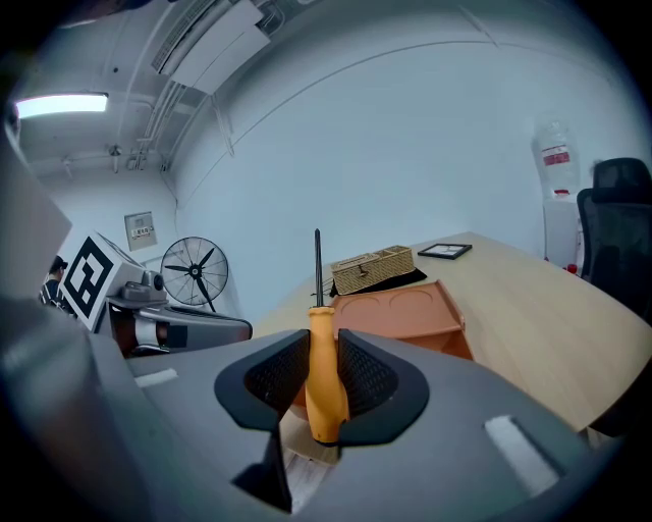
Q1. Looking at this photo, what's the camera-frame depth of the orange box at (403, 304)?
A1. 0.9 feet, roughly.

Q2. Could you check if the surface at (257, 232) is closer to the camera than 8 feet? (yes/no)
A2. Yes.

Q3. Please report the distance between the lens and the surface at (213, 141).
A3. Close to 4.3 feet.

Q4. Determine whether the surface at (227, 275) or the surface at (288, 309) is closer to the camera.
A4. The surface at (288, 309) is closer to the camera.

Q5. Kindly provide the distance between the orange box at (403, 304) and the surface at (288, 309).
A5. I get 1.5 feet.

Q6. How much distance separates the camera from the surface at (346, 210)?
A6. It's roughly 3.3 feet from the lens.

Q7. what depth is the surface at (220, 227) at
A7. About 5.2 feet from the camera.

